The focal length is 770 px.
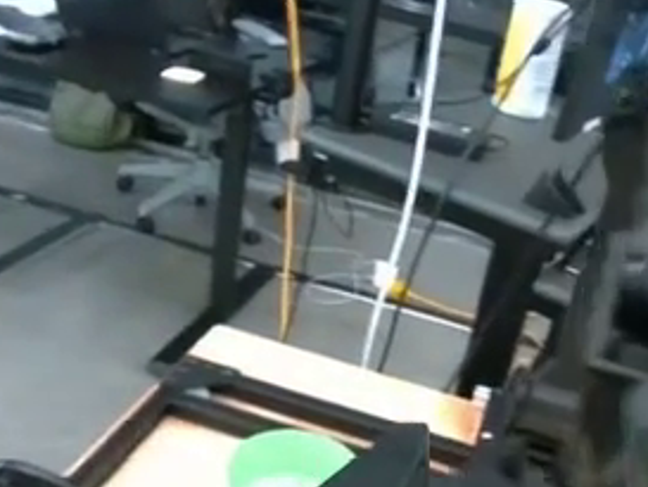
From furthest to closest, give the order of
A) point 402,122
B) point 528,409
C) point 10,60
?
point 10,60, point 402,122, point 528,409

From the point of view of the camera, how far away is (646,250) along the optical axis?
1.085 ft

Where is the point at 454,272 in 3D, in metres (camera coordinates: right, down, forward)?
(0.528, 0.115, 3.055)

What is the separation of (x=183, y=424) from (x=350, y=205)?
2.839 metres

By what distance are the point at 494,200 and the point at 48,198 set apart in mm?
2476

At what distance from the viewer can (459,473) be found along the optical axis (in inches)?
28.73

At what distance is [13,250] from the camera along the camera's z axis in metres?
2.803

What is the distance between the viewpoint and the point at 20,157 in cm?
352.0

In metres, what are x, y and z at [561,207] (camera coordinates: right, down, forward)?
(0.336, -0.051, 1.059)

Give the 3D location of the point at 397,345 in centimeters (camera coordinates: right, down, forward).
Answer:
(25.1, 34.3, 255.7)

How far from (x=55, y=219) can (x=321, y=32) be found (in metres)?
1.297

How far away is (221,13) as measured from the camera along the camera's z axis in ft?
10.543

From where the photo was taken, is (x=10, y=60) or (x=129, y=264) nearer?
(x=10, y=60)

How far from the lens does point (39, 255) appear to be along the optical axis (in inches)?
110.75

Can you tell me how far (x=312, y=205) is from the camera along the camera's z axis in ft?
11.565

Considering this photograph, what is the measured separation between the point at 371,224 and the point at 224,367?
104.29 inches

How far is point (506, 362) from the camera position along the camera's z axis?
1.111 metres

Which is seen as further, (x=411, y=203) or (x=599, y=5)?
(x=411, y=203)

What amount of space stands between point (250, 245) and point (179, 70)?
1.007 metres

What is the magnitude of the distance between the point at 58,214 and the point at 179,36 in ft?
3.387

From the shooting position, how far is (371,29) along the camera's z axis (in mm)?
1171

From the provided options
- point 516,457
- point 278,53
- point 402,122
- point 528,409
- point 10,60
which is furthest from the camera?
point 278,53

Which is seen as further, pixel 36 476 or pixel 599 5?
pixel 599 5
